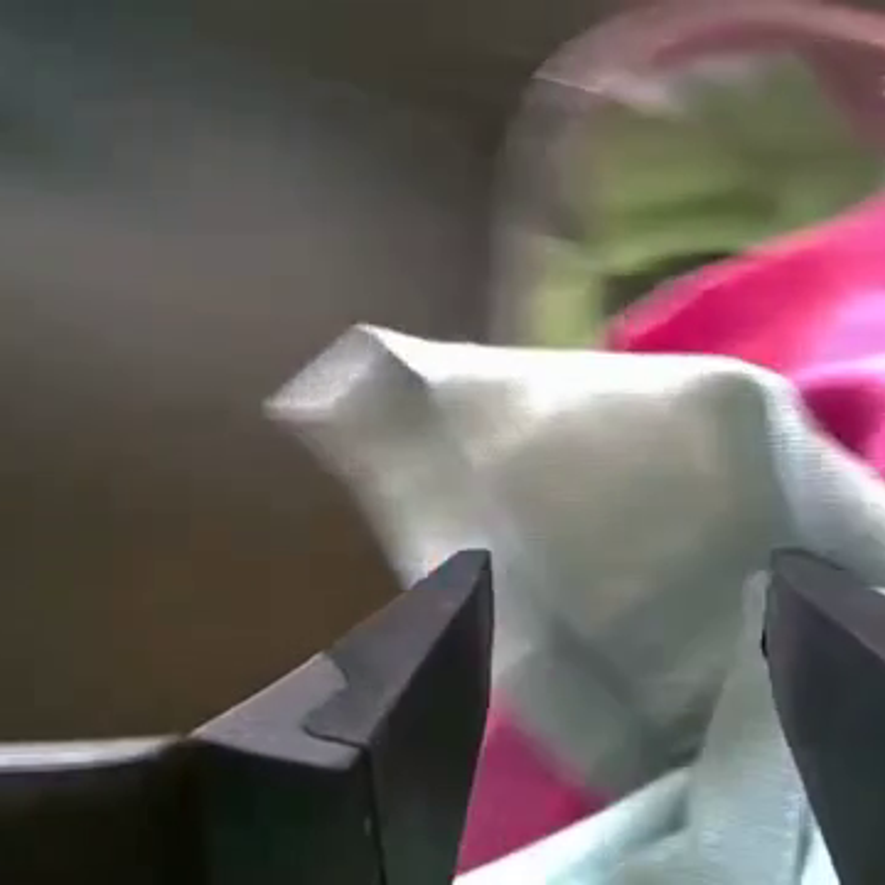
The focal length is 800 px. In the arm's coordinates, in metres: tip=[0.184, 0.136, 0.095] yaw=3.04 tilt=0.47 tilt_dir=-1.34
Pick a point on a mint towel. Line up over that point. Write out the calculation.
Mint towel: pixel (623, 532)
Where the gripper would land: (642, 569)
Offset right in the picture ≈ -0.003 m
Offset up in the picture ≈ 0.006 m
Picture right, in the arm's axes = (cos(yaw), sin(yaw)) = (cos(3.04), sin(3.04)) = (-0.995, 0.101)
Picture up, in the arm's axes = (-sin(yaw), cos(yaw)) = (-0.101, -0.995)
Move = offset right × picture right + offset up × picture up = -0.003 × (-0.995, 0.101) + 0.006 × (-0.101, -0.995) = (0.002, -0.006) m
Target = tip + move = (0.184, 0.136) + (0.002, -0.006) = (0.186, 0.130) m
Length of the move = √(0.002² + (-0.006)²) = 0.006 m
Already lined up (within 0.02 m)? 0.006 < 0.02, so yes
